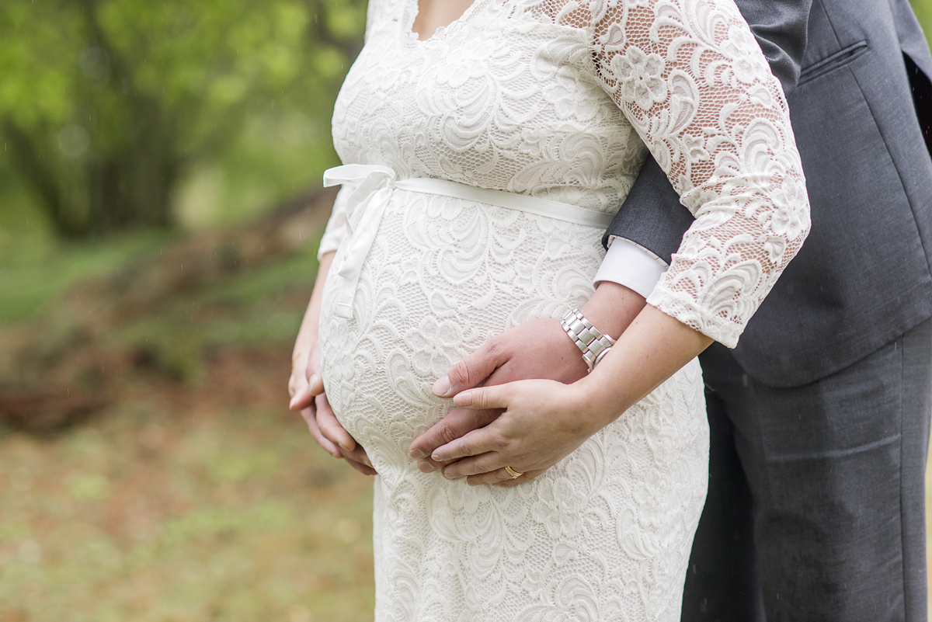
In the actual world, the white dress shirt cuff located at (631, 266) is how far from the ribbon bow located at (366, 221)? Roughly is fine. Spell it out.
thirty-one centimetres
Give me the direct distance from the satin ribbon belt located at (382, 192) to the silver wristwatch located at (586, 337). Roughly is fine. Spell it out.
thirty centimetres
